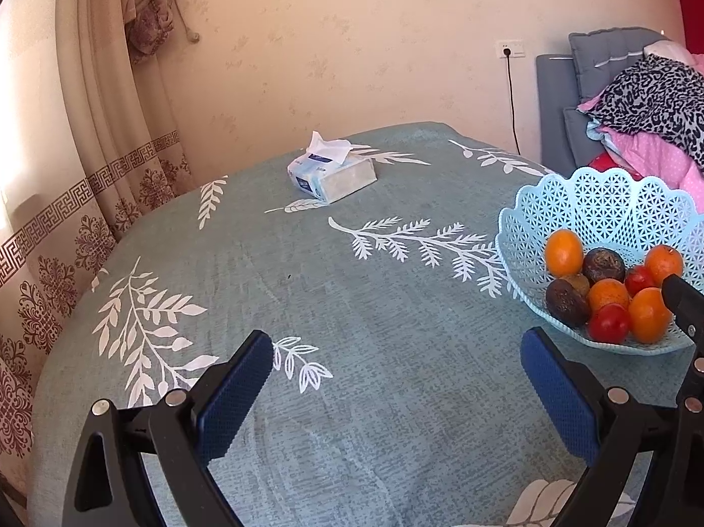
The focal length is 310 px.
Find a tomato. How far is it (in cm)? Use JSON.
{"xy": [611, 323], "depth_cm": 15.3}
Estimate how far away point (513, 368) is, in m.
0.186
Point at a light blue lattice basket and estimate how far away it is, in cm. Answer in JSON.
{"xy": [614, 212], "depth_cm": 26.0}
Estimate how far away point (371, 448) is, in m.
0.154
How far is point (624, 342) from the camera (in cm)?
15.3
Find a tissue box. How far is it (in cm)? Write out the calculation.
Location: (328, 179)
Edges: (331, 203), (332, 160)
Size in pixels = sqrt((332 - 331)^2 + (203 - 160)^2) = 43 px
Actual size ≈ 6.1 cm
Distance from the camera = focal length * actual size / size in pixels = 310 * 6.1 / 43 = 44.0 cm
